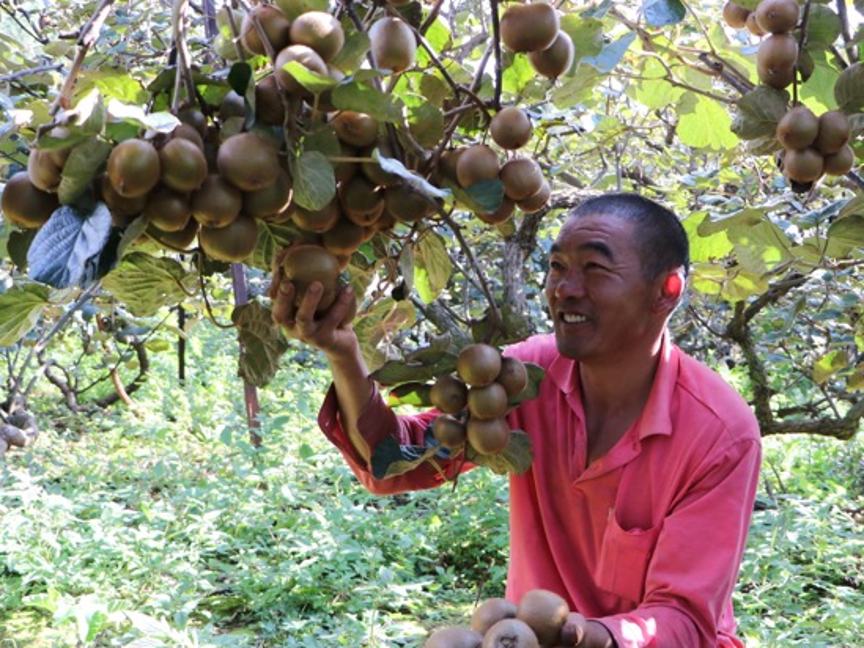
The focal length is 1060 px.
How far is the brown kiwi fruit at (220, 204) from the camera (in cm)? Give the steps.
Edge pixels: (232, 186), (200, 225)
True size ≈ 4.6 cm
Apparent size = √((232 − 200)² + (225 − 186)²) = 50 px
Distance from the camera = focal length × true size ÷ apparent size = 1060 × 4.6 ÷ 50 = 97.5 cm
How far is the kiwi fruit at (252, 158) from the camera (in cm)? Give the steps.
Edge pixels: (216, 161), (280, 161)
True size ≈ 5.9 cm
Apparent size = 280 − 216 = 64 px
Distance from the camera = focal length × true size ÷ apparent size = 1060 × 5.9 ÷ 64 = 97.7 cm
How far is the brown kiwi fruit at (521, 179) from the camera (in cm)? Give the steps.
Edge pixels: (498, 176), (543, 176)
True size ≈ 5.2 cm
Apparent size = 543 − 498 = 45 px
Distance from the camera = focal length × true size ÷ apparent size = 1060 × 5.2 ÷ 45 = 122.5 cm
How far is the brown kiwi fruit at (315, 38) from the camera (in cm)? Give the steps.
Edge pixels: (292, 21), (342, 49)
True size ≈ 5.4 cm
Apparent size = √((342 − 292)² + (49 − 21)²) = 57 px
Distance from the camera = focal length × true size ÷ apparent size = 1060 × 5.4 ÷ 57 = 100.4 cm
